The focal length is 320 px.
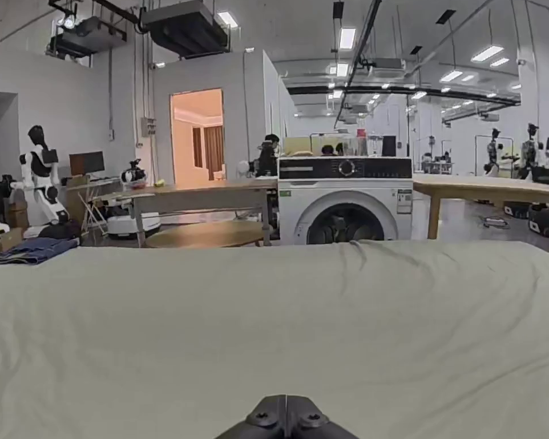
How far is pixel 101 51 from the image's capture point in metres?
5.477

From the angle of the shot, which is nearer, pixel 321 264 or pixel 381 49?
pixel 321 264

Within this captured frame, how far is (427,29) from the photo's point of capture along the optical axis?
7.218m

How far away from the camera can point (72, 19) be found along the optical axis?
13.926 feet

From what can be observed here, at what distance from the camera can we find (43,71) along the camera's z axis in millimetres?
4296

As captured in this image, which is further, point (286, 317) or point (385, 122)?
point (385, 122)

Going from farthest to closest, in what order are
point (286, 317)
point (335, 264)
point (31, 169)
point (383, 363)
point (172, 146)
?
point (172, 146)
point (31, 169)
point (335, 264)
point (286, 317)
point (383, 363)

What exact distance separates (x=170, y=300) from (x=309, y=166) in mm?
917

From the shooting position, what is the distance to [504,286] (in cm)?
57.2

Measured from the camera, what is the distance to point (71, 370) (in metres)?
0.374

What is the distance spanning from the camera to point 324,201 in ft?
4.546

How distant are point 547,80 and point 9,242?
27.872 feet

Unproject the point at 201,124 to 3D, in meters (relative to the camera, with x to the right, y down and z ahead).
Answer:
(-1.659, -2.169, 7.112)

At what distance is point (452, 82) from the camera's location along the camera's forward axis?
279.47 inches

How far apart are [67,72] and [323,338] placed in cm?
654.7

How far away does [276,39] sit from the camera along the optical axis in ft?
25.817

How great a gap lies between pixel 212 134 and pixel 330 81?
3.437 metres

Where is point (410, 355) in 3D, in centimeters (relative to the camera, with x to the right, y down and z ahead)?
(18.6, 18.2, 38.8)

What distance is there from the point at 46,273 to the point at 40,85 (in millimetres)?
5325

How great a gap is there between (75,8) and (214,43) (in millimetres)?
2702

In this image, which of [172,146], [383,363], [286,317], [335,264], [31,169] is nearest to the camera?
[383,363]

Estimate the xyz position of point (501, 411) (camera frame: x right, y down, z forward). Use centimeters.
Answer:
(25.1, 20.5, 25.5)

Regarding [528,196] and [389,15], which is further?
[389,15]
